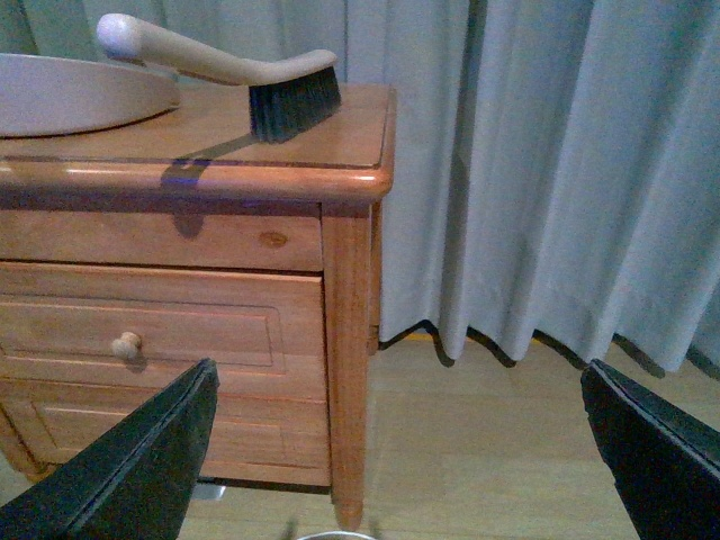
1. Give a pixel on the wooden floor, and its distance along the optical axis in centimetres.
[484, 440], 76 centimeters
